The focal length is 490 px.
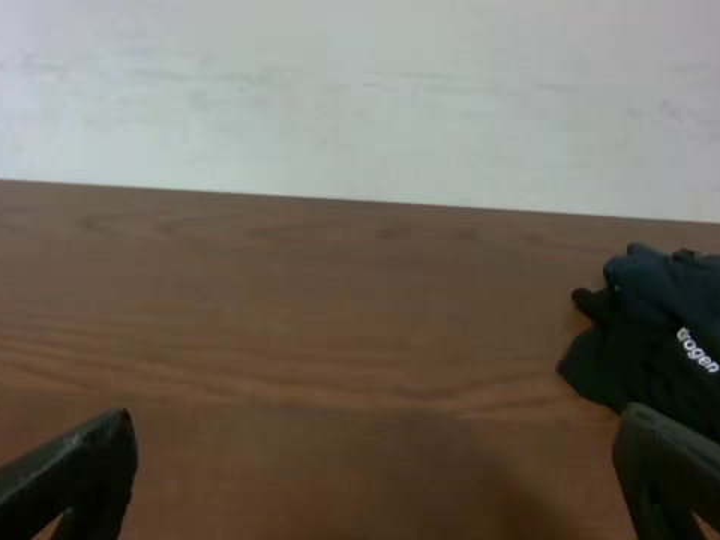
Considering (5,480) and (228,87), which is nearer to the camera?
(5,480)

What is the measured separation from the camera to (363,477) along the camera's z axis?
0.28 m

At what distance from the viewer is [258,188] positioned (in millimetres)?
609

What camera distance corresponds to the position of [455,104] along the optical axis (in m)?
0.54

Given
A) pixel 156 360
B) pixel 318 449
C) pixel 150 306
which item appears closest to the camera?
pixel 318 449

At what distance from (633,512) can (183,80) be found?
583 mm

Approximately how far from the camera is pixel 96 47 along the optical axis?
54.0 centimetres

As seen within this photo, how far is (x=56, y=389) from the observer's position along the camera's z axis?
1.073ft

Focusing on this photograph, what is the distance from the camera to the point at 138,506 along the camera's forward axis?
258 mm

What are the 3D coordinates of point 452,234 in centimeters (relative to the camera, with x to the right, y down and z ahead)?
(10.4, -4.0, 54.4)

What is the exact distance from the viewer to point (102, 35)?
1.749ft

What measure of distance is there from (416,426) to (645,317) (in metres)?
0.20

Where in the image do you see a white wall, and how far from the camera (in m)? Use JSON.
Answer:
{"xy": [375, 90], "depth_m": 0.538}

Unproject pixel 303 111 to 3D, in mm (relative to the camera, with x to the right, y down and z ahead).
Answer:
(-64, -181, 555)

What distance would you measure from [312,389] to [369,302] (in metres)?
0.11

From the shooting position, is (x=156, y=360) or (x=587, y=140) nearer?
(x=156, y=360)

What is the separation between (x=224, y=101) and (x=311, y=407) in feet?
1.27

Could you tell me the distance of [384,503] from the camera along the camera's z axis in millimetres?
265
